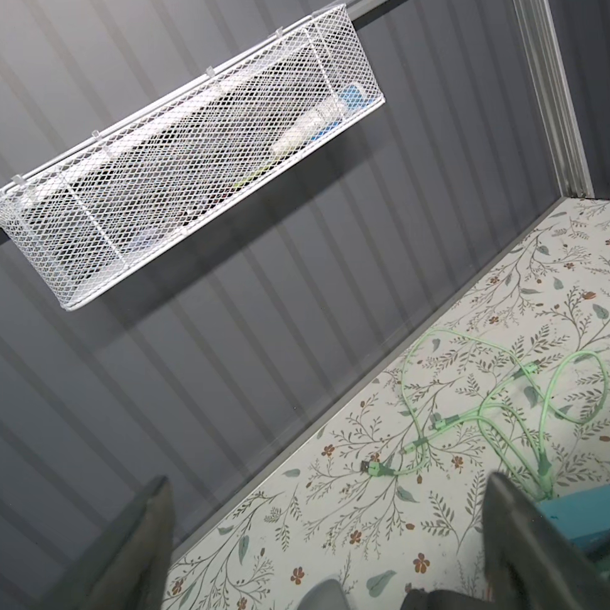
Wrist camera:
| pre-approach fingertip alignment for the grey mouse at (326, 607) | 2 mm right and 375 mm down. |
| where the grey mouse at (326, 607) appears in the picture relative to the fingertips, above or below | Below. |
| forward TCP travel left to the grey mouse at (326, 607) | 155 mm. |
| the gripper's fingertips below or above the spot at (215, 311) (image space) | Below. |
